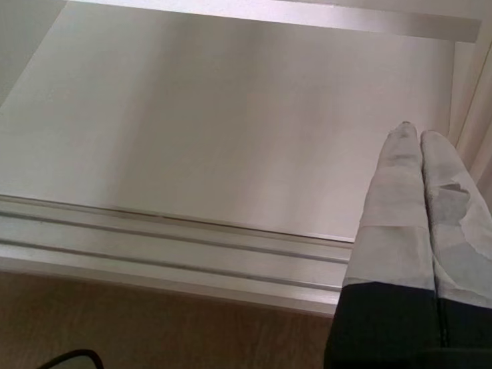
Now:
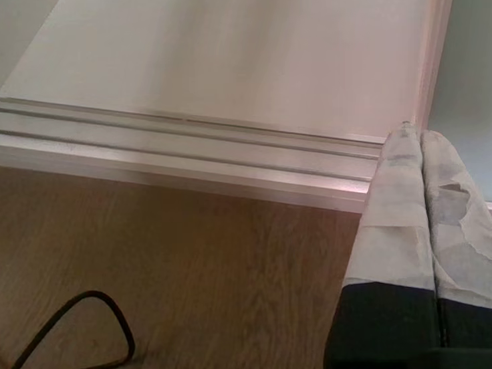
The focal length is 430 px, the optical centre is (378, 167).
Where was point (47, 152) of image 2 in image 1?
[2, 258]
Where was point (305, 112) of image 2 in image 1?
[295, 209]
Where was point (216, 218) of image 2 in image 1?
[195, 328]
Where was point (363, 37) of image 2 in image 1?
[360, 117]
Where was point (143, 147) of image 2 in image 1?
[111, 252]
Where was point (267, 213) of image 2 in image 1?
[252, 322]
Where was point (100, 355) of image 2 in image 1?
out of view
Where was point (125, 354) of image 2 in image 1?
out of view
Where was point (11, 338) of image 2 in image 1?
out of view
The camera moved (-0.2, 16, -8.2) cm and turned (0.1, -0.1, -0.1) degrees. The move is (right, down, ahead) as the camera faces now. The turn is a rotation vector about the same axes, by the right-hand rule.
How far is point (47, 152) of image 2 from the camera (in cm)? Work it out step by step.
Match in image 1: (2, 258)
Lens distortion: too large to triangulate
Estimated depth: about 70.6 cm
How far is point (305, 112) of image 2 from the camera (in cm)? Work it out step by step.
Match in image 1: (295, 209)
Lens distortion: small
With the camera's turn undone = (295, 209) rotated by (-0.1, 0.1, 0.1) degrees = (296, 210)
Disparity in y = 210 - 112 = 98 px
Pixels from centre = 210 - 167 = 43 px
Depth = (focal length * move down - pixels from centre * move ahead) / disparity = (430 * 16 - 43 * (-8.2)) / 98 = (6880 - (-352.6)) / 98 = 7232.6 / 98 = 73.8 cm
